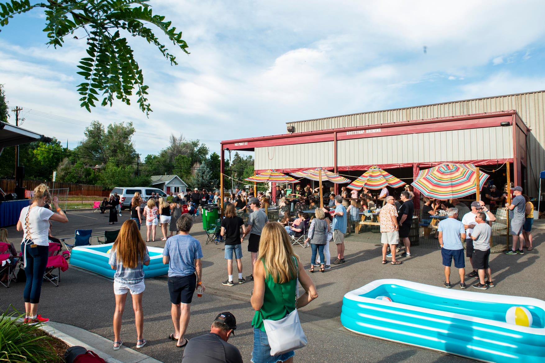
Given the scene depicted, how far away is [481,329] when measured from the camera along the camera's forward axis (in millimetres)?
4344

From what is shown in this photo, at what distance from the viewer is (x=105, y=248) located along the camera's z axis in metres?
9.65

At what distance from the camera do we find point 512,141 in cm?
1502

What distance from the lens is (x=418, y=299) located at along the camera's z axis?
5980 mm

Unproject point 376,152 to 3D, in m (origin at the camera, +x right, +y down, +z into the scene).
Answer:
(5.43, -1.50, 18.30)

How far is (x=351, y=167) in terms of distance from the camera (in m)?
18.9

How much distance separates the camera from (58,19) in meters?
2.18

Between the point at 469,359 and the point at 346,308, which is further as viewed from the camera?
the point at 346,308

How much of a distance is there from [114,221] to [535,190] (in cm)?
2369

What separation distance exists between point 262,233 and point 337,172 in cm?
1693

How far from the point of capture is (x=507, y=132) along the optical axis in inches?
595

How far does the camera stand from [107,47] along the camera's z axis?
2.36 meters

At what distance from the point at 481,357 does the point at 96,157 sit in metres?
70.1

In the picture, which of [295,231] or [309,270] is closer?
[309,270]

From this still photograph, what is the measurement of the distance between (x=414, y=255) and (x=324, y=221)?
343 centimetres

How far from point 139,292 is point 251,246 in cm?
383

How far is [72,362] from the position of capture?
131 inches

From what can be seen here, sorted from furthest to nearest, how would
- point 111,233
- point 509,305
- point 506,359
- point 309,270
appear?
point 111,233 > point 309,270 > point 509,305 > point 506,359

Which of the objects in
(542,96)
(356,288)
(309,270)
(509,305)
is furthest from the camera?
(542,96)

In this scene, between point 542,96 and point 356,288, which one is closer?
point 356,288

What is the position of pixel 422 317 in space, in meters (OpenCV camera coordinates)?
(2.01, 1.84, 4.73)

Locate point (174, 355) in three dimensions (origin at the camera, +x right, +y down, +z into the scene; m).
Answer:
(-1.20, 2.12, 4.28)

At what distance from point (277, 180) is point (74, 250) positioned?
9778 mm
